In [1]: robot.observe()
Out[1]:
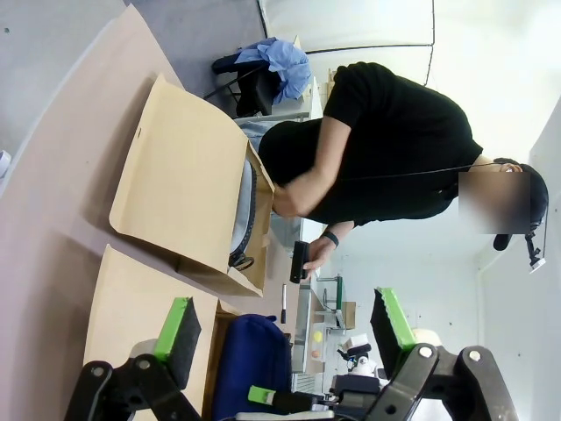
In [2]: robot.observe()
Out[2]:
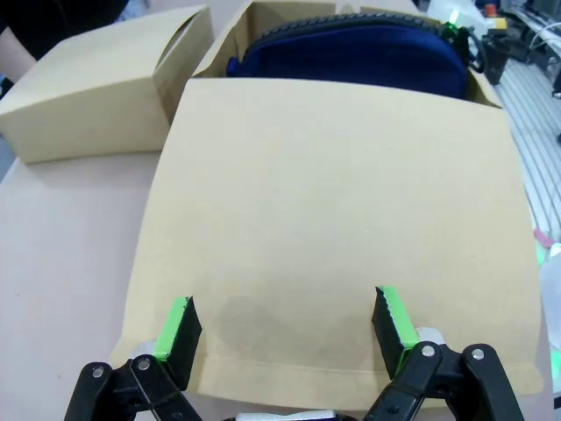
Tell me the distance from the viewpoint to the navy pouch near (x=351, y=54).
approximately 9.0 inches
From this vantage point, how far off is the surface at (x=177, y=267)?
approximately 6.2 inches
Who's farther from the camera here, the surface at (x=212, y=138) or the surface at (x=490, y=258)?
the surface at (x=212, y=138)
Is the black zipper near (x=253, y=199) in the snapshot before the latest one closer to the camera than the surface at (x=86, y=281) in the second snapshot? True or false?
false
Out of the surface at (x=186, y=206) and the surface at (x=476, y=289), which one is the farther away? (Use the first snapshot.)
the surface at (x=476, y=289)
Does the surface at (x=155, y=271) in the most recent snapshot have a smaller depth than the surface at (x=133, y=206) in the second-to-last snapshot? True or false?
true
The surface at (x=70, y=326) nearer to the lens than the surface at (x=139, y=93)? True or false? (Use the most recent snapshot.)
true
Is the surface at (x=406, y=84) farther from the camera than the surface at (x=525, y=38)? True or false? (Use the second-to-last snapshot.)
false
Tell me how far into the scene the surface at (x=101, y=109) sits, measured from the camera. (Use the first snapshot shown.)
approximately 12.3 inches
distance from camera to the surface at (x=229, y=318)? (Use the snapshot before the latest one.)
approximately 19.0 inches
